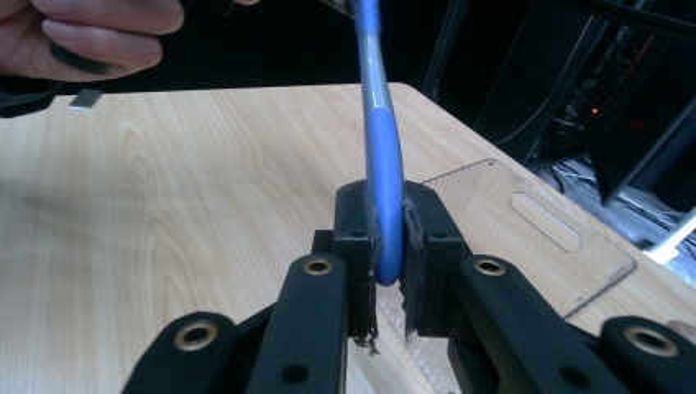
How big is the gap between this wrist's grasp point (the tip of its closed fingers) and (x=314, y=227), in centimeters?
23.0

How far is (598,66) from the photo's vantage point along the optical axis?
167.9cm

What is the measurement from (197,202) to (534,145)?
1525 millimetres

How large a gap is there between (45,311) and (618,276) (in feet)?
1.139

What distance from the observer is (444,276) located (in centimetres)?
7.6

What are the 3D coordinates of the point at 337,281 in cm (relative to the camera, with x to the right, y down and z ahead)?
(-0.2, 1.6, 6.7)

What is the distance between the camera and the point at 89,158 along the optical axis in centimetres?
35.4

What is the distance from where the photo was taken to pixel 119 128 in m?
0.402

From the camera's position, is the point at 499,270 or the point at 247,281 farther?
the point at 247,281

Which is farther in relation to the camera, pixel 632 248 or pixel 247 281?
pixel 632 248

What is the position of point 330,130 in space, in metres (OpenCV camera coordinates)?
(-0.023, -0.090, 0.489)

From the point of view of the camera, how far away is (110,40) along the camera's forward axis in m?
0.160

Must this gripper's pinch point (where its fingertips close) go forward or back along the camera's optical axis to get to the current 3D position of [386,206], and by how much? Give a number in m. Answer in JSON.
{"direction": "back", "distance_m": 0.021}

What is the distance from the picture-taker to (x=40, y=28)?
0.547 feet

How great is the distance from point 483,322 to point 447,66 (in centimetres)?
173.9

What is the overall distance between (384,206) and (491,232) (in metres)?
0.208

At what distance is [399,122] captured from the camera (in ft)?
1.810

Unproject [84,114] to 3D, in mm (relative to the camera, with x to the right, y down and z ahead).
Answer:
(-306, -96, 412)

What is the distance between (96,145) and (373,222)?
1.309 feet

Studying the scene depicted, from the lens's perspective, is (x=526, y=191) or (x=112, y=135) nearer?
(x=526, y=191)

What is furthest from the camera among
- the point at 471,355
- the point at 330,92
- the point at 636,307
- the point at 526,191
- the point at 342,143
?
the point at 330,92

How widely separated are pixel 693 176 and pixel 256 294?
2132 mm

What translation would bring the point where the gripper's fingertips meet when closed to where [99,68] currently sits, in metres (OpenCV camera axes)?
(-0.129, -0.069, 0.058)

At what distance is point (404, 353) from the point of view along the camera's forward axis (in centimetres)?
25.4

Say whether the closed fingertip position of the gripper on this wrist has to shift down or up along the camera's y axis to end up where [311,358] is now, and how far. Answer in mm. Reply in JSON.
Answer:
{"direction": "down", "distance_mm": 16}

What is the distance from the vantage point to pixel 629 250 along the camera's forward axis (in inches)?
15.96

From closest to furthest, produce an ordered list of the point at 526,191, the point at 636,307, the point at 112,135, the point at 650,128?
the point at 526,191, the point at 636,307, the point at 112,135, the point at 650,128
